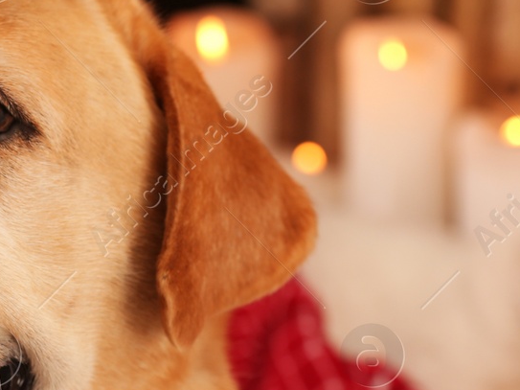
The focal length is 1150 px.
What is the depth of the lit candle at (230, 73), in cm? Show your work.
Edge pixels: (179, 14), (272, 142)
Actual span ≈ 31.0 cm
Apparent span = √((272 - 179)² + (142 - 14)²) = 158 px
Depth = focal length · actual span / apparent span = 1150 · 31.0 / 158 = 225.6 cm
